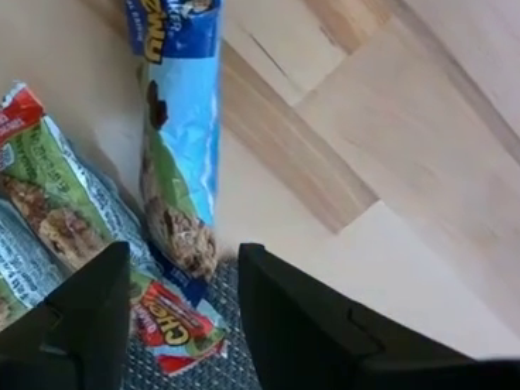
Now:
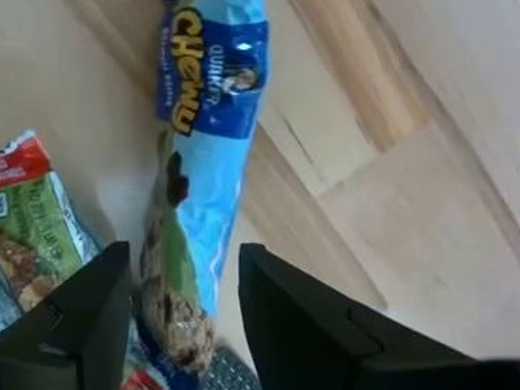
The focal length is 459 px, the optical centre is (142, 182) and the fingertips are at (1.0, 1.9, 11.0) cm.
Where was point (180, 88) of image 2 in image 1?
[147, 22]
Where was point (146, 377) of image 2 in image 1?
[162, 289]
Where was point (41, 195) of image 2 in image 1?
[40, 138]
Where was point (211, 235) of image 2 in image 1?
[196, 151]
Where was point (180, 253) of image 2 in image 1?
[170, 171]
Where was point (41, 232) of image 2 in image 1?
[46, 170]
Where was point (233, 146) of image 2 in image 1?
[201, 65]
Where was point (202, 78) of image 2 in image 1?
[163, 8]
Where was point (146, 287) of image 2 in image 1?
[148, 210]
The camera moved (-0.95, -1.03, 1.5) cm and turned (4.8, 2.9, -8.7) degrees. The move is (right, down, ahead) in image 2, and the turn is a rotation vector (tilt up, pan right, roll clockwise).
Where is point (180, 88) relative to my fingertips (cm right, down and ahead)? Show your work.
Same point in image 1: (147, 22)
Lens distortion: small
Without the rotation = (147, 22) rotated by (-4.8, -2.9, 8.7) degrees = (145, 65)
Shift in x = 145 - 180 = -35 px
Pixels from centre = 145 - 142 = 3 px
Depth = (focal length * move right - pixels from centre * move ahead) / shift = (459 * (-0.95) - 3 * 1.5) / (-35) = (-436.05 - 4.5) / (-35) = -440.55 / (-35) = 12.6 cm
Right of the camera = (x - centre x) * depth / focal length = (180 - 142) * 12.6 / 459 = 1.0 cm
Down from the camera = (y - centre y) * depth / focal length = (88 - 182) * 12.6 / 459 = -2.6 cm
Offset = (right, down, depth) - fingertips = (1.0, -2.6, 12.6) - (1.0, 1.9, 11.0) = (0.0, -4.5, 1.6) cm
Between the fingers? no
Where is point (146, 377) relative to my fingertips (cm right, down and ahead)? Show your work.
Same point in image 1: (162, 289)
Lens distortion: small
Without the rotation = (162, 289) rotated by (-4.8, -2.9, 8.7) degrees = (119, 330)
Shift in y = 330 - 377 = -47 px
Pixels from centre = 330 - 182 = 148 px
Depth = (focal length * move down - pixels from centre * move ahead) / shift = (459 * (-1.03) - 148 * 1.5) / (-47) = (-472.77 - 222) / (-47) = -694.77 / (-47) = 14.8 cm
Right of the camera = (x - centre x) * depth / focal length = (146 - 142) * 14.8 / 459 = 0.1 cm
Down from the camera = (y - centre y) * depth / focal length = (377 - 182) * 14.8 / 459 = 6.3 cm
Offset = (right, down, depth) - fingertips = (0.1, 6.3, 14.8) - (1.0, 1.9, 11.0) = (-0.9, 4.4, 3.8) cm
Between the fingers? no
